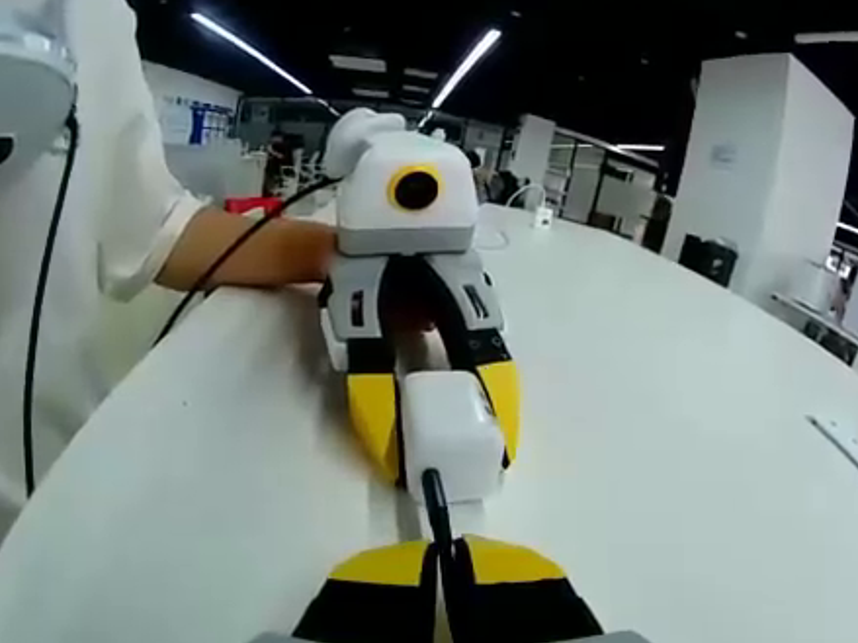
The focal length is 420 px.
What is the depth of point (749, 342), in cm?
51.3
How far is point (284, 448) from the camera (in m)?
0.173
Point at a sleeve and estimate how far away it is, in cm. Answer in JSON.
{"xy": [151, 208], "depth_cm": 29.0}
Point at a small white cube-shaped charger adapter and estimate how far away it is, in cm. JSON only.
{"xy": [450, 430], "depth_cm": 15.6}
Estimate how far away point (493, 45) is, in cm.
381.2
